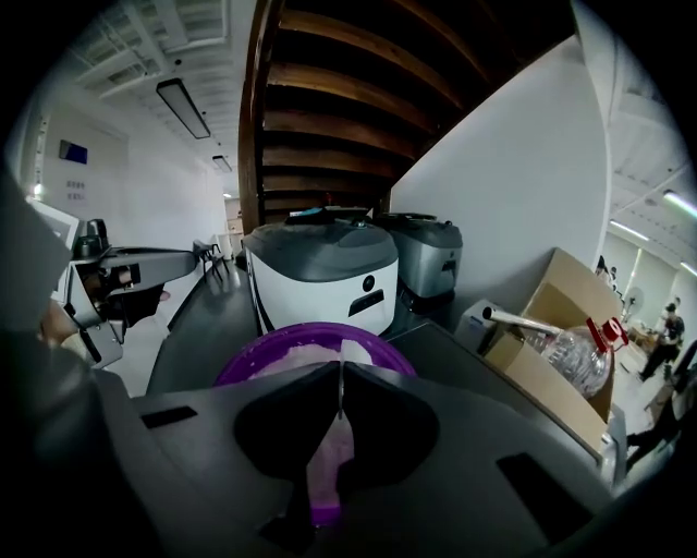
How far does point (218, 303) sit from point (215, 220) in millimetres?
2766

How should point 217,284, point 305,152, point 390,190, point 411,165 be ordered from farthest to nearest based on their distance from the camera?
point 217,284 → point 390,190 → point 411,165 → point 305,152

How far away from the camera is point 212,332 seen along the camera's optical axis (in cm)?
142.4

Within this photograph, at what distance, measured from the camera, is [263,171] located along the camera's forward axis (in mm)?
981

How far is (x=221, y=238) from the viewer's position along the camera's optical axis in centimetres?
323.5

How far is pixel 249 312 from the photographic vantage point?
1808 mm

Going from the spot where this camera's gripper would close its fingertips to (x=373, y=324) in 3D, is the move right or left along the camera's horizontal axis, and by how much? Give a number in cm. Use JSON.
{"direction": "right", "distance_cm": 10.8}

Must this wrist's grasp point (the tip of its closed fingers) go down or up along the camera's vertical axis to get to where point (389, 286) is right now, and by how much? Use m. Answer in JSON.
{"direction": "up", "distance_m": 0.040}

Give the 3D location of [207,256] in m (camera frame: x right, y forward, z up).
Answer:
(-2.498, 2.470, 0.471)

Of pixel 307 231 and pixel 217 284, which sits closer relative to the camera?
pixel 307 231

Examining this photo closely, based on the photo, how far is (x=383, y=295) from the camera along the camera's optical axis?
1.847 ft

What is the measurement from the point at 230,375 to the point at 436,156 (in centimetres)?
159.2

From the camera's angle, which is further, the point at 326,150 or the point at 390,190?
the point at 390,190

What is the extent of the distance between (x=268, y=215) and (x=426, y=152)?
5.093 feet

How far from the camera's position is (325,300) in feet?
1.38

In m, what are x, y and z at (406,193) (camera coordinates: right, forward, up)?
(0.576, 1.360, 0.825)

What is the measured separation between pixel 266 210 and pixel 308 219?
1.23 metres

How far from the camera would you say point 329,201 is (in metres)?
1.32

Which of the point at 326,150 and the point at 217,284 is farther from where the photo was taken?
the point at 217,284

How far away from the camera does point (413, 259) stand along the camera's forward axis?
0.83m

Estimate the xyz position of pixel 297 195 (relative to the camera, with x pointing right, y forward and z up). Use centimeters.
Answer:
(-44.9, 144.1, 83.5)

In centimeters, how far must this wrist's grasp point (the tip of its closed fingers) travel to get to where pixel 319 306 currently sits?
32.0

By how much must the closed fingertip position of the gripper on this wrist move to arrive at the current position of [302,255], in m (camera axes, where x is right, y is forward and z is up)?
(-0.095, 0.278, 0.118)

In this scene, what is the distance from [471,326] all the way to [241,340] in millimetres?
1812

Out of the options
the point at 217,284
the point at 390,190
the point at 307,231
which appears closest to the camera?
the point at 307,231

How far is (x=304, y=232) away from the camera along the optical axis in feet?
1.43

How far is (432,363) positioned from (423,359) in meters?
0.02
